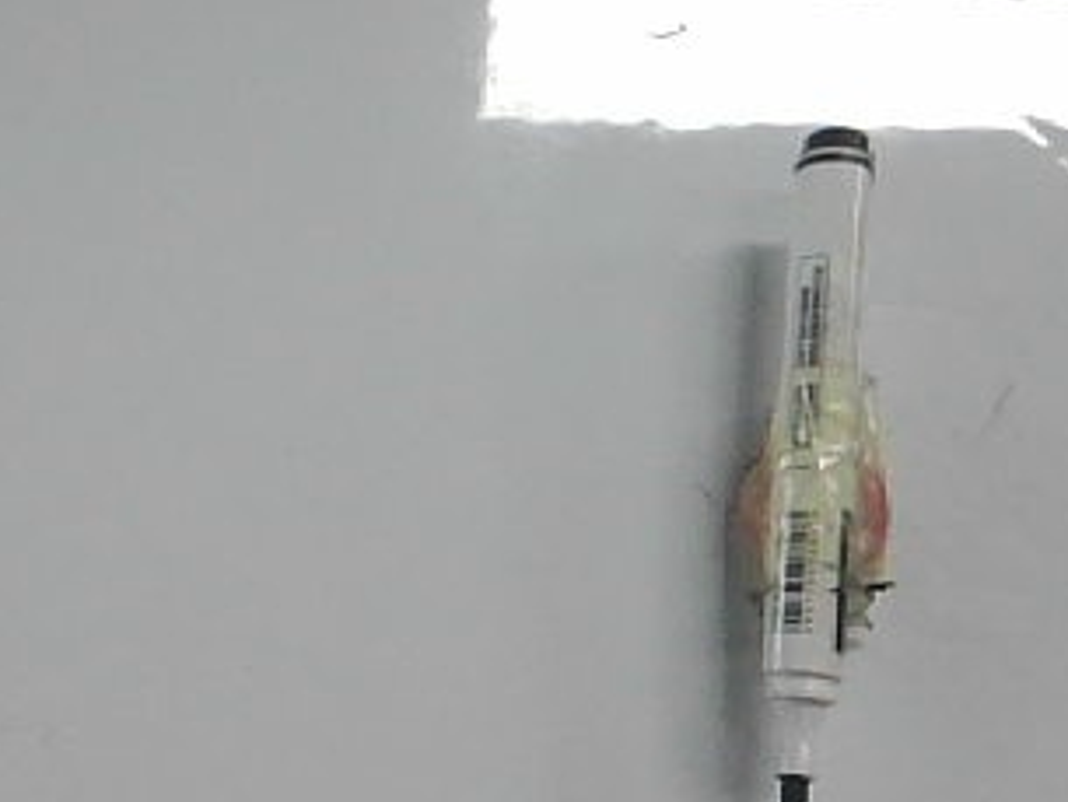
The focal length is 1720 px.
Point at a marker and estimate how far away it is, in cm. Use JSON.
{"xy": [817, 499], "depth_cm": 32.5}
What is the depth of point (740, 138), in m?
0.372
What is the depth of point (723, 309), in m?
0.361
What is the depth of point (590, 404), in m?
0.354
